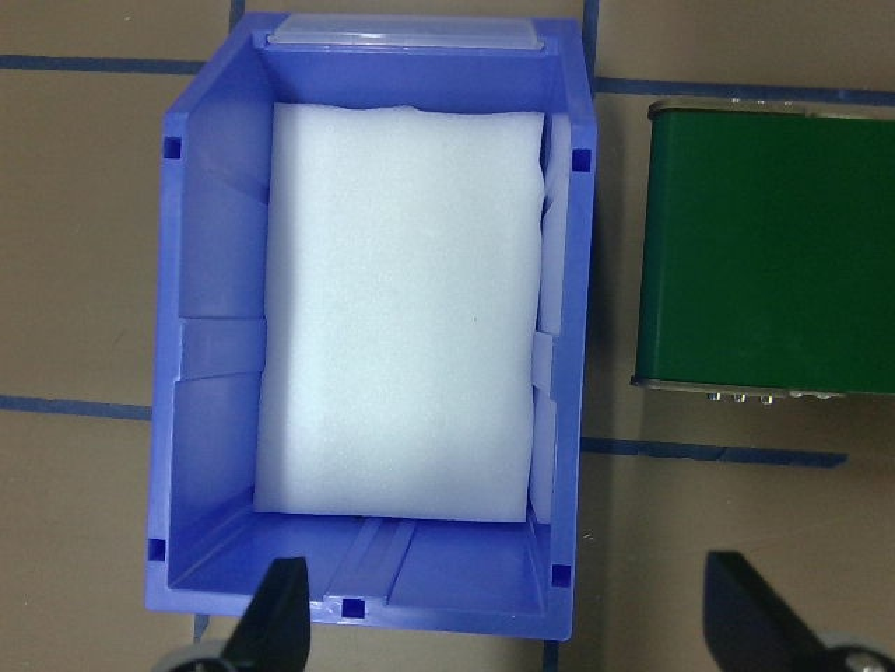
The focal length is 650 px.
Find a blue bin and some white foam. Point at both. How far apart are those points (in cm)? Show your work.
Blue bin: pixel (386, 573), depth ≈ 32.9 cm
White foam: pixel (406, 234), depth ≈ 39.3 cm
Offset in the image plane ≈ 18.2 cm
Depth offset = 39.3 - 32.9 = 6.4 cm
Straight-line distance = sqrt(offset in the image plane^2 + depth offset^2) = sqrt(18.2^2 + 6.4^2) = 19.3 cm
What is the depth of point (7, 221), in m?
0.445
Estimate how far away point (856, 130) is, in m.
0.343
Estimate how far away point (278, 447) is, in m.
0.394
